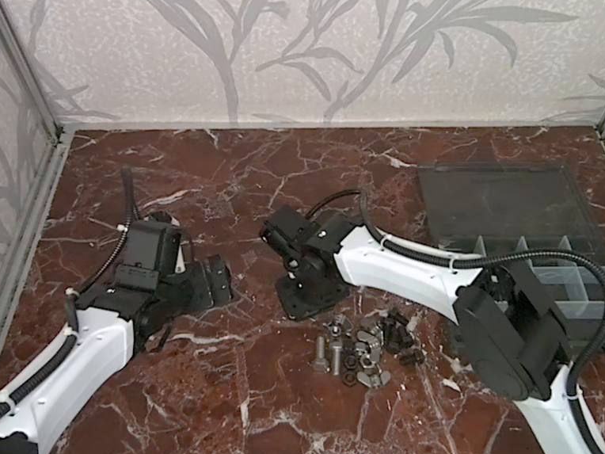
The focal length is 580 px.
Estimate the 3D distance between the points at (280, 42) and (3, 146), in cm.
56.2
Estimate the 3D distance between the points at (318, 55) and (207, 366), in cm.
61.1
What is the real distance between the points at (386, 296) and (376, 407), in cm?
18.6
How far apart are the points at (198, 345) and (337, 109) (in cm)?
57.7
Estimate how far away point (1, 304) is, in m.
1.008
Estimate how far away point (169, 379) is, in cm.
89.8
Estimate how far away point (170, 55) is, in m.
1.143
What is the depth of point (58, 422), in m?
0.495
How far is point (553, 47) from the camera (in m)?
1.137
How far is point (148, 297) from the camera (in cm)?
63.8
